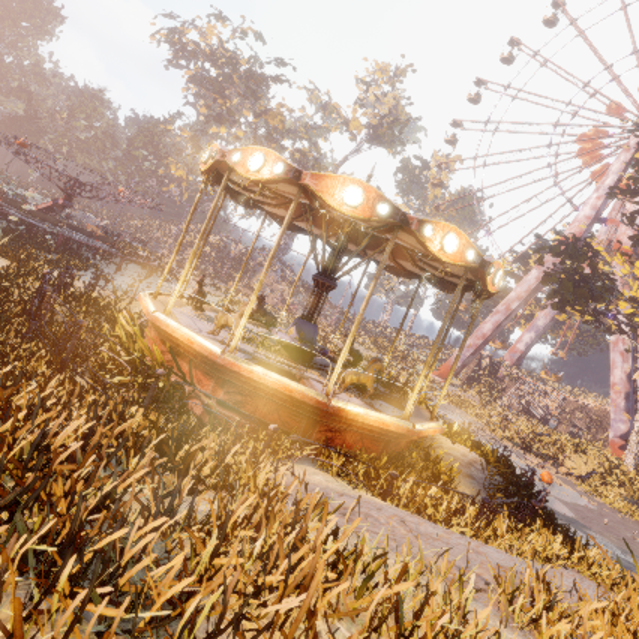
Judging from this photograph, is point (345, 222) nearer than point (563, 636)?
No

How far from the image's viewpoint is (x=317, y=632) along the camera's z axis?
275 cm

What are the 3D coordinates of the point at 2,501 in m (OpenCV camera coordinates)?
(-1.49, 0.84, 2.33)

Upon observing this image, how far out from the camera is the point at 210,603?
2.47 metres

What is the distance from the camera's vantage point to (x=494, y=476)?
11468 millimetres

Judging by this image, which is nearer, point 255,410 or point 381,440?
point 255,410

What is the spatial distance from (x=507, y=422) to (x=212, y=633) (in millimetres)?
31485

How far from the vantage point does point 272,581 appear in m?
2.96

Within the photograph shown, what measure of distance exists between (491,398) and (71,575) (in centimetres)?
4165

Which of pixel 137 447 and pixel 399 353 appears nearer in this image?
pixel 137 447

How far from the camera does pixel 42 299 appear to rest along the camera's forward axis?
31.6ft

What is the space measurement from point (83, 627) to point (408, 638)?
185 cm

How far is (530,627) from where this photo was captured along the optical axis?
4.43 m

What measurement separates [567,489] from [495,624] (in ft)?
64.5

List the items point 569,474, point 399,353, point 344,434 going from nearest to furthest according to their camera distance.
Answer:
point 344,434 → point 569,474 → point 399,353

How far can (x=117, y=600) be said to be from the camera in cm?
230

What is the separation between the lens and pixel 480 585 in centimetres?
515

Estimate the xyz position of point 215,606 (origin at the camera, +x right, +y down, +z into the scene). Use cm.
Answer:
(-57, 156, 278)

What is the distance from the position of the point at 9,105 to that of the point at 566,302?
84.6 m

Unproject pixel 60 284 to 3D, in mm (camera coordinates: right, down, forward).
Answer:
(-7145, -1025, 13176)

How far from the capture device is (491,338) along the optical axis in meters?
43.3

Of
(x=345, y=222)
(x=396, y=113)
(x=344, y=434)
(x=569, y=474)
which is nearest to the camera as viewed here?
(x=344, y=434)

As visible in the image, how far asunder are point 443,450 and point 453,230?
541cm
